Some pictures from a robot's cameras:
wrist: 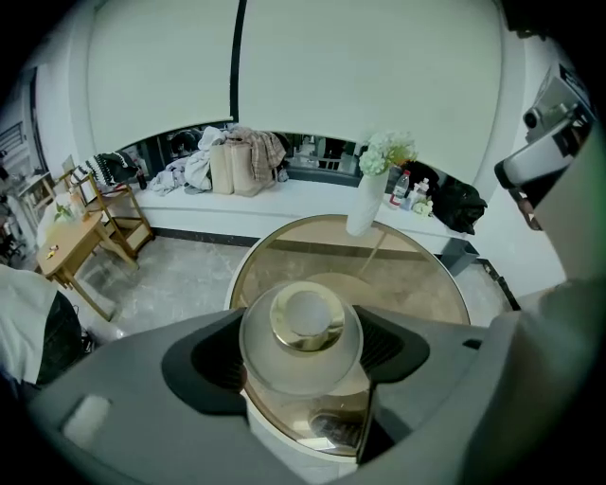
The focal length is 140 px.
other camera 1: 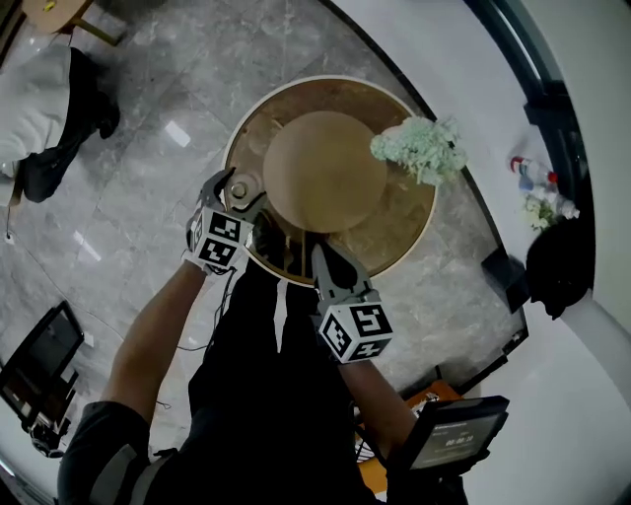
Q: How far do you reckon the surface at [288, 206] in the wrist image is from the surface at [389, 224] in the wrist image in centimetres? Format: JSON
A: {"value_cm": 58.5}
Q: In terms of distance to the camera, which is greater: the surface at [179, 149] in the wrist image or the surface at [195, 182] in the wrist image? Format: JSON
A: {"value": "surface at [179, 149] in the wrist image"}
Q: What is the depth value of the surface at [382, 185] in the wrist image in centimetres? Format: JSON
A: {"value_cm": 30.4}
